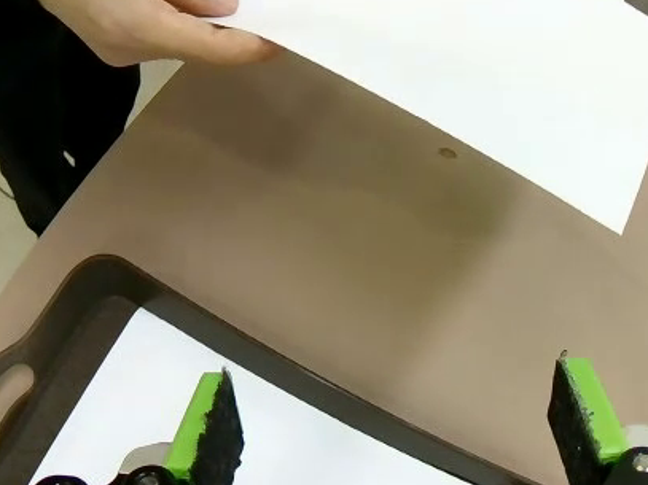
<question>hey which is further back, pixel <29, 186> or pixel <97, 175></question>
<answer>pixel <29, 186></answer>
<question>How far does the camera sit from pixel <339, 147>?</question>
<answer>about 477 millimetres</answer>
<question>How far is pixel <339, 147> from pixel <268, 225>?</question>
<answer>about 94 millimetres</answer>
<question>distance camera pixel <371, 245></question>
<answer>about 451 millimetres</answer>
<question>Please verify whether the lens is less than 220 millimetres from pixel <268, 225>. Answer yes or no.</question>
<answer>no</answer>
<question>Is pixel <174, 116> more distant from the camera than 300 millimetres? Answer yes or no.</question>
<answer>yes</answer>
